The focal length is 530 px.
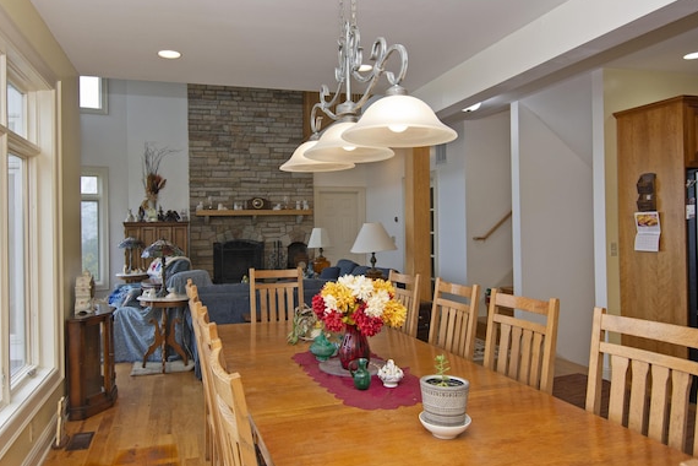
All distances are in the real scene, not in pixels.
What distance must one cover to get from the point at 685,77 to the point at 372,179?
6.00 metres

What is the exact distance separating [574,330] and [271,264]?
571 centimetres

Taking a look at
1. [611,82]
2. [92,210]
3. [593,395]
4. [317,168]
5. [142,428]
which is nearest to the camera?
[593,395]

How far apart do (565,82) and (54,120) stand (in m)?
4.07

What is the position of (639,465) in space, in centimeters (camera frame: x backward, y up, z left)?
(-122, -54, -68)

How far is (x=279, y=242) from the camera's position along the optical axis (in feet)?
31.7

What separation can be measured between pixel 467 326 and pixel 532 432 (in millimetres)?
1064

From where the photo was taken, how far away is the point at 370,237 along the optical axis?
503 cm

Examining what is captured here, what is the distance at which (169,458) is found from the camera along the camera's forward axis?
3.00 m

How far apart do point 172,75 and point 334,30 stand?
156cm

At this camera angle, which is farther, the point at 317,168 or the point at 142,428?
the point at 142,428

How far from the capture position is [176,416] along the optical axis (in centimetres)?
368

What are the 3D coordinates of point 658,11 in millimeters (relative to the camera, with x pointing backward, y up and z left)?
(-2379, 991, -1387)

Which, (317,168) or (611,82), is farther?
(611,82)

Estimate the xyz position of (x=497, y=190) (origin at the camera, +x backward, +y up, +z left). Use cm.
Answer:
(-695, 55, -196)

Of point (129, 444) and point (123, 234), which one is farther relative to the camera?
point (123, 234)

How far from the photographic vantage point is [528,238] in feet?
16.3

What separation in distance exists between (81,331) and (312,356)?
2.02 metres

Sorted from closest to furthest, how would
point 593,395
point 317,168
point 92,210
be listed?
point 593,395 < point 317,168 < point 92,210

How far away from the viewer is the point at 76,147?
403cm

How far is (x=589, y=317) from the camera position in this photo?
5.30 m

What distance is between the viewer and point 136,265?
8366 millimetres

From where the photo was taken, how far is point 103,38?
3325 mm
